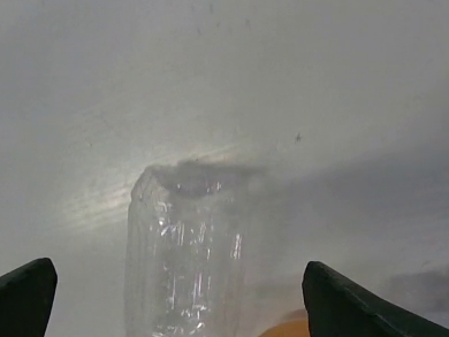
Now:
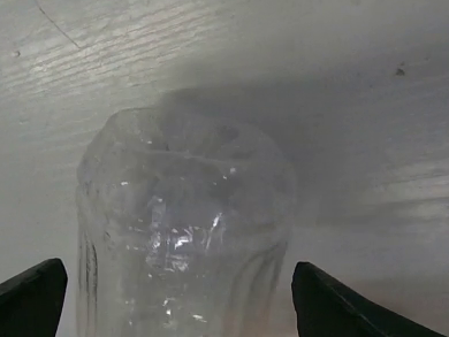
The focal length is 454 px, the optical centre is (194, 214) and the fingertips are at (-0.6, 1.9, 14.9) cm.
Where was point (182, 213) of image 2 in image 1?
[195, 221]
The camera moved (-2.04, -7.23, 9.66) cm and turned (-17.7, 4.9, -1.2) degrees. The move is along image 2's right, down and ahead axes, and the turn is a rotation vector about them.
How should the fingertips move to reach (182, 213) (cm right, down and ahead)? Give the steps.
Match in image 1: (195, 221)
Lens distortion: small
Without the rotation = (195, 221) rotated by (17.7, -4.9, 1.2) degrees = (156, 76)
Disparity in y = 76 - 213 = -137 px
Pixels from centre = 76 - 214 = -138 px
Depth = (focal length × move down - pixels from centre × move ahead) / disparity = (454 × (-7.23) - (-138) × 9.66) / (-137) = (-3282.42 - (-1333.08)) / (-137) = -1949.34 / (-137) = 14.2 cm
Right of the camera = (x - centre x) × depth / focal length = (182 - 194) × 14.2 / 454 = -0.4 cm
Down from the camera = (y - centre y) × depth / focal length = (213 - 214) × 14.2 / 454 = 0.0 cm
From the fingertips = (right, down, depth) - fingertips = (-0.4, 0.0, 14.2) - (-0.6, 1.9, 14.9) = (0.2, -1.9, -0.7) cm
Would closing now pinch that exact spot? maybe
